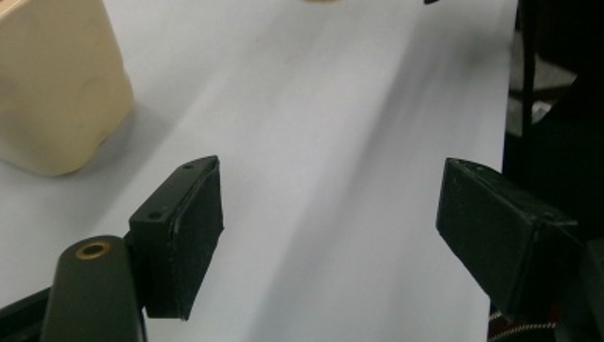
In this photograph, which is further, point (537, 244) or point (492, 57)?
point (492, 57)

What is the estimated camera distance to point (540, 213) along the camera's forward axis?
0.072m

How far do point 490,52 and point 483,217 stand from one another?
33.7 centimetres

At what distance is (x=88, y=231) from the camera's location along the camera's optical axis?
200 mm

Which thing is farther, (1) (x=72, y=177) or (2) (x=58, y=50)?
(1) (x=72, y=177)

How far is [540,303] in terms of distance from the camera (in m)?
0.073

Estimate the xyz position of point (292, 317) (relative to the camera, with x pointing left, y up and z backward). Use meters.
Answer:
(0.006, -0.088, -0.201)

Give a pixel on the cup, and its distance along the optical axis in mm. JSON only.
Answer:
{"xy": [39, 83], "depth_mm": 152}

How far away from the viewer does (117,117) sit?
0.222 m

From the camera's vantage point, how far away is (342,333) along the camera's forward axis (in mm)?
202

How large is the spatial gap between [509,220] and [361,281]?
156 mm

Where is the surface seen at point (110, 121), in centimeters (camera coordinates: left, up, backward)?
(12.4, 3.2, -21.6)

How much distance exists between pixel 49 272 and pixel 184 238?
166mm

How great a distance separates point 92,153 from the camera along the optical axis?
0.214 meters

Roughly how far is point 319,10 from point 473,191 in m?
0.297

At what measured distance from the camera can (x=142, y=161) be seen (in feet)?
0.746

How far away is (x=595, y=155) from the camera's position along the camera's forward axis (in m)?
0.286

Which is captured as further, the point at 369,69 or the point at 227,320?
the point at 369,69
